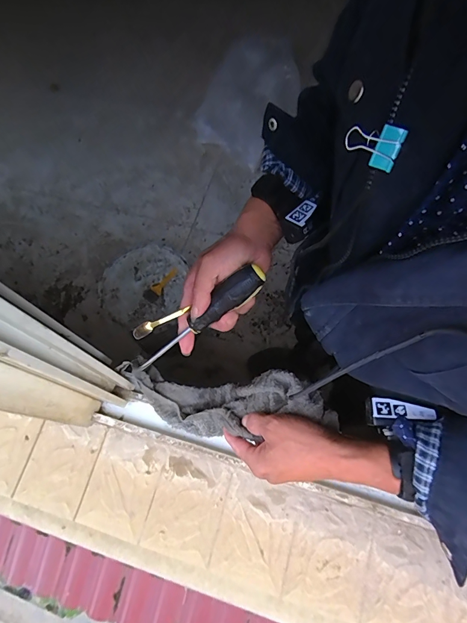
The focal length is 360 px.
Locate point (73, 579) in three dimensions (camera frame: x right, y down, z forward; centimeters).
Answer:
(-48.6, 81.1, 108.2)

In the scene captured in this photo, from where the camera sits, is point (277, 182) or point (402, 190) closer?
point (402, 190)

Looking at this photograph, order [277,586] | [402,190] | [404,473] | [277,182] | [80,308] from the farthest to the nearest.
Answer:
[80,308]
[277,586]
[277,182]
[404,473]
[402,190]

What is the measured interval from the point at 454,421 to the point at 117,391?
0.423 meters

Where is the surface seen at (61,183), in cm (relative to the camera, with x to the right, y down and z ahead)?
(-79.7, -59.3, 165.7)

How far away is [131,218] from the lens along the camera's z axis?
1568 mm

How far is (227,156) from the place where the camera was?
1670mm

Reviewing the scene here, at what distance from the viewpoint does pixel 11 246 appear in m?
1.507

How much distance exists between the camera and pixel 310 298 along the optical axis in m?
0.339

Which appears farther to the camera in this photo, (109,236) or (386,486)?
(109,236)

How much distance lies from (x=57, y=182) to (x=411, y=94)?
5.826 feet

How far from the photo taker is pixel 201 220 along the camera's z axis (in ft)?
5.170

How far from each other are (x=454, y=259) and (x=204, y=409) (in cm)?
38.2

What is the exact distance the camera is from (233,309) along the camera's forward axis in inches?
15.85

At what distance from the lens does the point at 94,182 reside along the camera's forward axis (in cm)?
166.4

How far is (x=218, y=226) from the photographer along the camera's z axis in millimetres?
1577

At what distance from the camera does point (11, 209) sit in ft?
5.253

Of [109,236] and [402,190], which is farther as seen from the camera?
[109,236]

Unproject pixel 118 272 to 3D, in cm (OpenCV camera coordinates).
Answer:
(-36.7, -12.6, 113.7)

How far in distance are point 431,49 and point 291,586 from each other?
22.26 inches

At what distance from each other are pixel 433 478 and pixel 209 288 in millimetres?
277

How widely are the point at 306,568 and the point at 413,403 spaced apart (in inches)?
10.59

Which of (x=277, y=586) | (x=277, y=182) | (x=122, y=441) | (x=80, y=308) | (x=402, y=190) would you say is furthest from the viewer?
(x=80, y=308)
